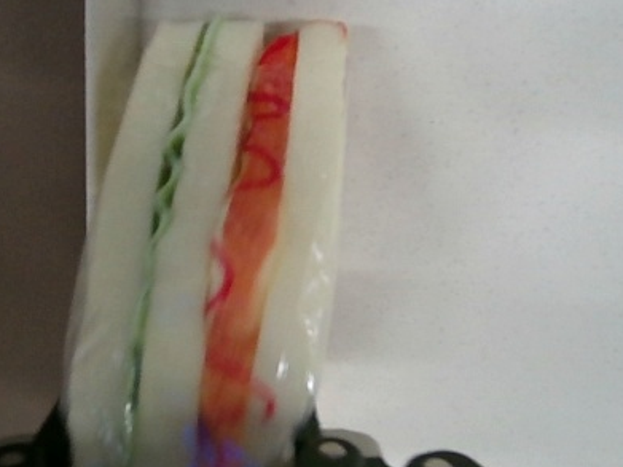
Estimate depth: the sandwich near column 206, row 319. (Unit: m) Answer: Close to 0.117 m.
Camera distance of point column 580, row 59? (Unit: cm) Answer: Its depth is about 15.8 cm.
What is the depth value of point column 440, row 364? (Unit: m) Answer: Looks like 0.204 m.
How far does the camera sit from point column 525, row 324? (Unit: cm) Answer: Roughly 19.7 cm from the viewpoint.
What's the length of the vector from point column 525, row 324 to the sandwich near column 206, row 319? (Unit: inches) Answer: approx 4.6 in
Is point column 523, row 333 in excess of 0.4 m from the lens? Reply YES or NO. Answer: NO.
